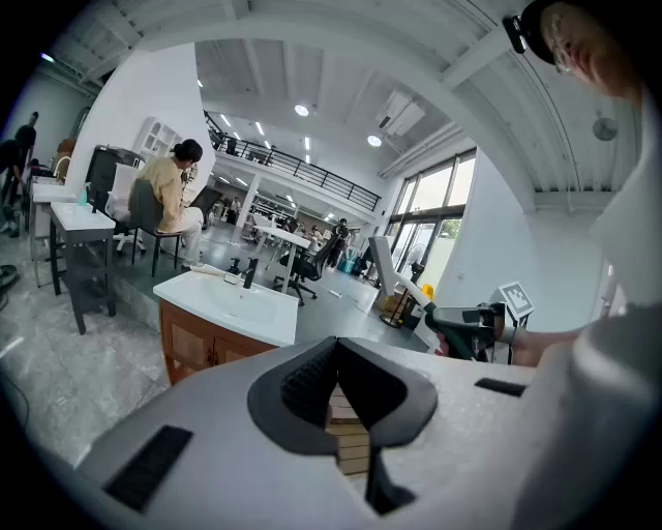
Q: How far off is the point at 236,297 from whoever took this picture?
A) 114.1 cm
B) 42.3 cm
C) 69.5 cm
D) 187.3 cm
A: C
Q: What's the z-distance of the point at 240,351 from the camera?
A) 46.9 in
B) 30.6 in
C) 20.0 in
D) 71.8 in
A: C
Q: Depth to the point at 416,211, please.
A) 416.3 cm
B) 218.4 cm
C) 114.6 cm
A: A
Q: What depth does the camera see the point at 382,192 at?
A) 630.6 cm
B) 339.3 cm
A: A
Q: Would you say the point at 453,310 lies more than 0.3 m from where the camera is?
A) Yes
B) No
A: B
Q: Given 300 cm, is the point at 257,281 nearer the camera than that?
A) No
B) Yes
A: B
